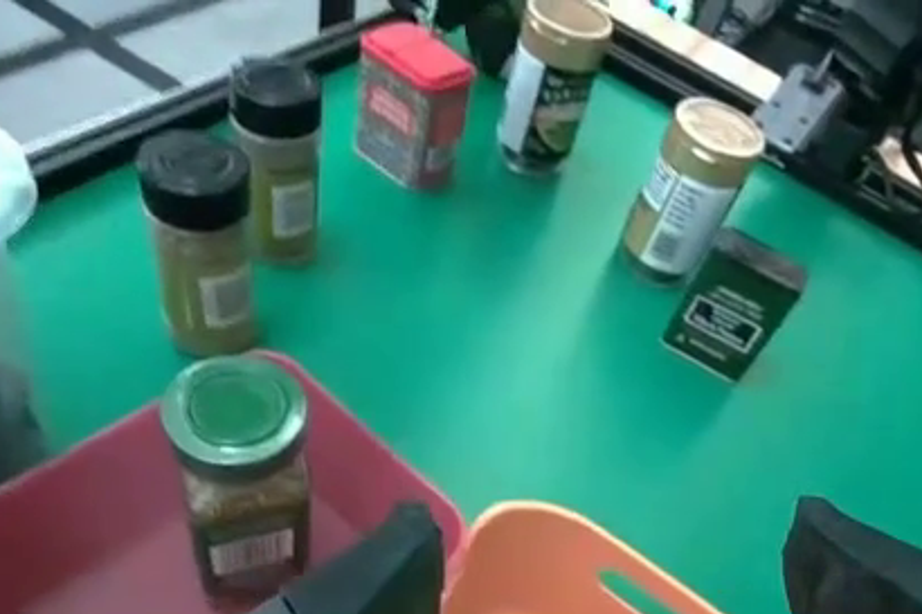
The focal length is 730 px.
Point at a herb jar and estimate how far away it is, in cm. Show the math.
Position in the image: (275, 91)
Endpoints: (275, 59), (275, 262)
Apparent size = 262 − 59 = 203 px
Real size ≈ 10.8 cm
Distance = focal length × real size / apparent size = 730 × 10.8 / 203 = 38.8 cm
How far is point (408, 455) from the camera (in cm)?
37.5
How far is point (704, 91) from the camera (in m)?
0.697
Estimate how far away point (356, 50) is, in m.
0.582
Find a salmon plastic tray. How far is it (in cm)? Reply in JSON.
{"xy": [46, 576], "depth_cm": 28.0}
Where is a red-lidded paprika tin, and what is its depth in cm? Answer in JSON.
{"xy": [414, 68], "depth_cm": 44.3}
